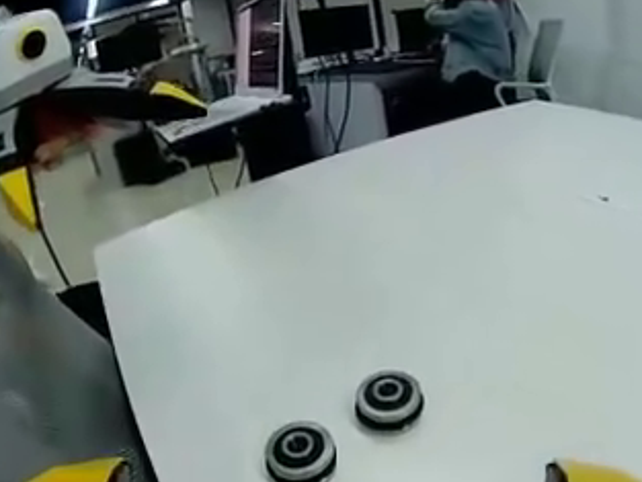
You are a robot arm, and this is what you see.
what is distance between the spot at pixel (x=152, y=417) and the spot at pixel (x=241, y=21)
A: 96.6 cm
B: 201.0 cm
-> A: 96.6 cm
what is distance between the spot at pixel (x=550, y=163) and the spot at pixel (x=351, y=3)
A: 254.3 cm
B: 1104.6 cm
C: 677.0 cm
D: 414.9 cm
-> D: 414.9 cm
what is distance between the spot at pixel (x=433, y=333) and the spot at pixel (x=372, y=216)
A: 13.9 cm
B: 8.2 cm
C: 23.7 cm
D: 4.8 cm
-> C: 23.7 cm
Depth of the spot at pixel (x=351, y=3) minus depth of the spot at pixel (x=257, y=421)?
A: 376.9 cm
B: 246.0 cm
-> A: 376.9 cm
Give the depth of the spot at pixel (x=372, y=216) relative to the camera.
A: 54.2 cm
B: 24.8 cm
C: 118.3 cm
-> A: 54.2 cm
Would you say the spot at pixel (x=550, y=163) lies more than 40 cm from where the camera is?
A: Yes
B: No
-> A: Yes
